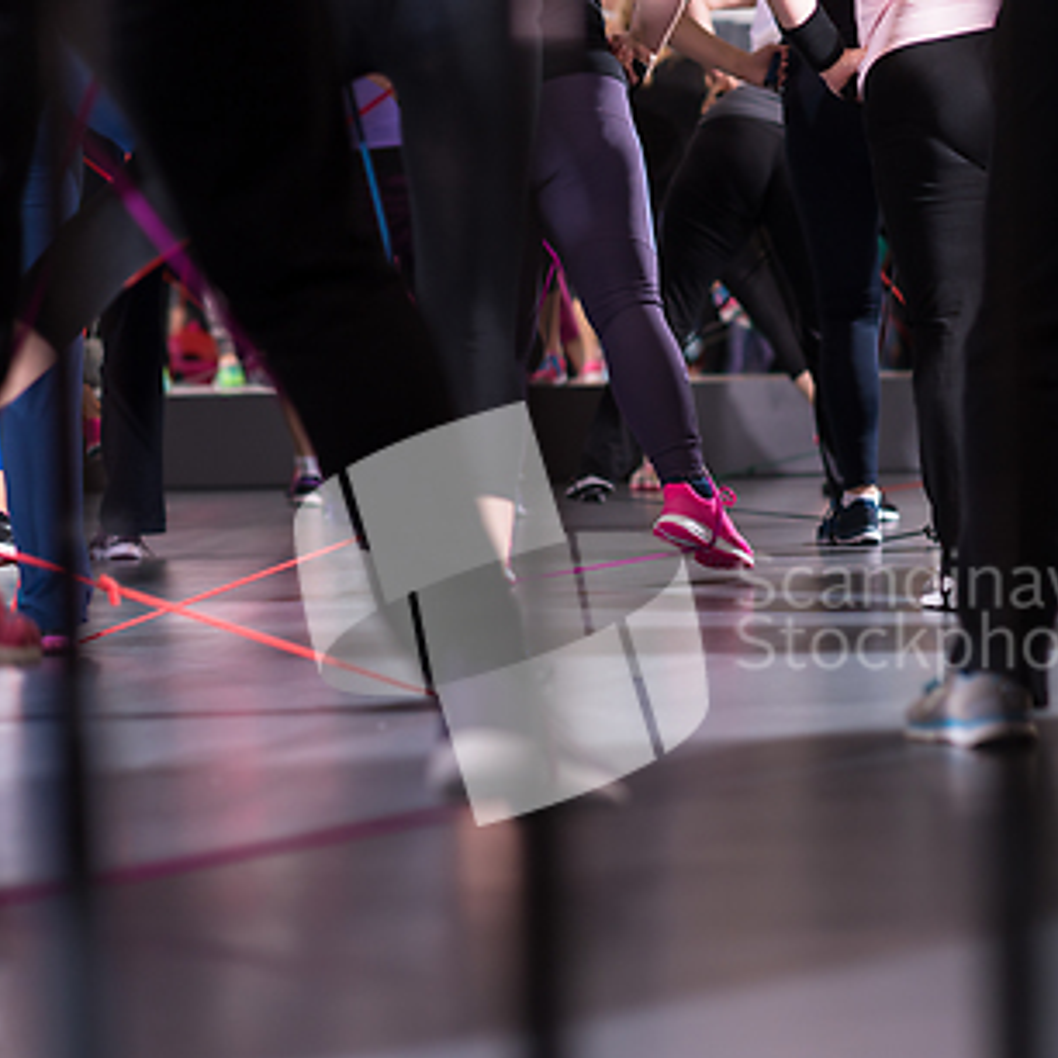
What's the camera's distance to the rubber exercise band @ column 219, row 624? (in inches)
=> 156.3 inches
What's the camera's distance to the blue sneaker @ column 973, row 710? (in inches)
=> 115.4 inches
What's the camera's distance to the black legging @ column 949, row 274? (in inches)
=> 136.1 inches
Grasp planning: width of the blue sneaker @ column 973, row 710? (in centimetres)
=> 9.0 centimetres
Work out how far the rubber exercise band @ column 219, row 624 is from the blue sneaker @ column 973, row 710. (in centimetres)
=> 153.1 centimetres
